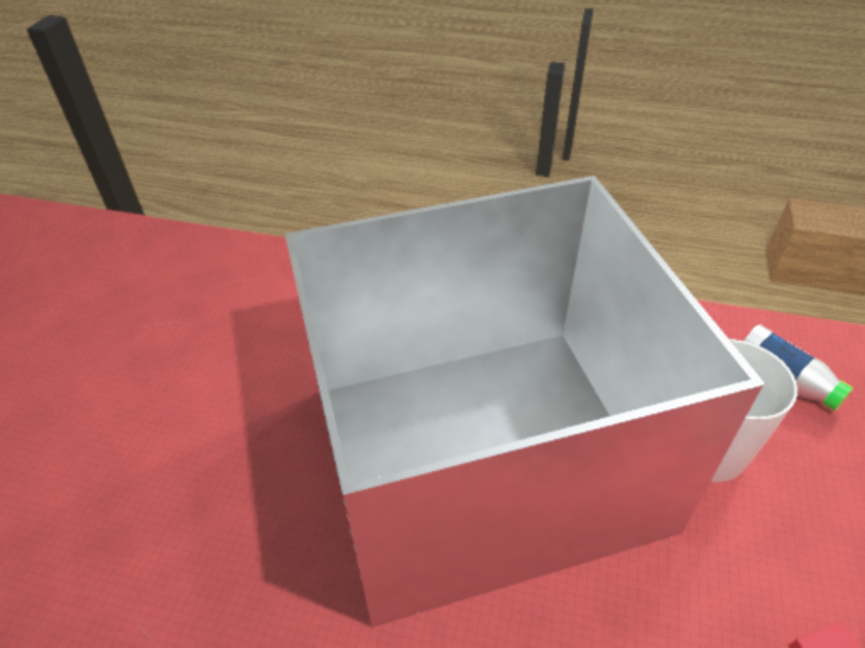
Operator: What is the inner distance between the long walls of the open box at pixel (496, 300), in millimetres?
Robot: 254
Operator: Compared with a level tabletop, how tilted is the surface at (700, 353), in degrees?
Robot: 90
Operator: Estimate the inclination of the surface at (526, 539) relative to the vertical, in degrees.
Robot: 0
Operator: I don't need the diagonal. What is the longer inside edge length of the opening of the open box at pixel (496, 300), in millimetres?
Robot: 285
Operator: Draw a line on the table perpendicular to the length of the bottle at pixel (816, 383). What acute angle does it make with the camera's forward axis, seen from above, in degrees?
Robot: 50
